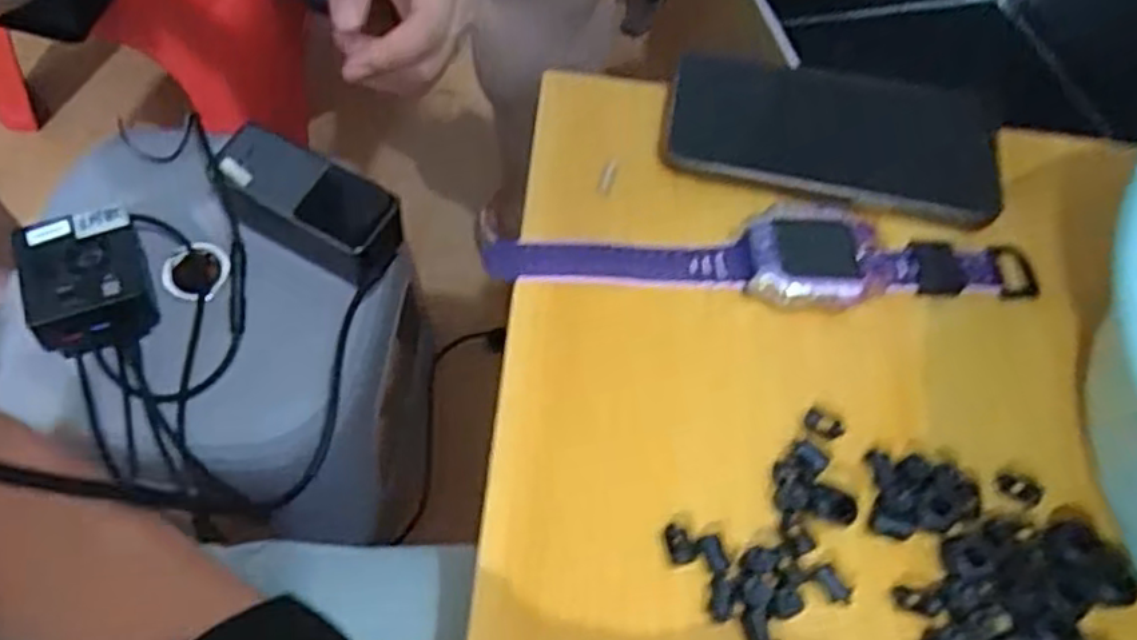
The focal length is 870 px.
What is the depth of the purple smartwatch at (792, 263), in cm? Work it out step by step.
Edge pixels: (481, 256), (1026, 259)
Actual size ~ 23.4 cm
Apparent size = sqrt((1026 - 481)**2 + (259 - 256)**2) = 545 px
Depth = focal length * actual size / apparent size = 870 * 23.4 / 545 = 37.4 cm
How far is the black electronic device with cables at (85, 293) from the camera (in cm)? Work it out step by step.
Edge pixels: (66, 215), (94, 353)
Actual size ~ 9.2 cm
Apparent size = sqrt((94 - 66)**2 + (353 - 215)**2) = 141 px
Depth = focal length * actual size / apparent size = 870 * 9.2 / 141 = 56.8 cm
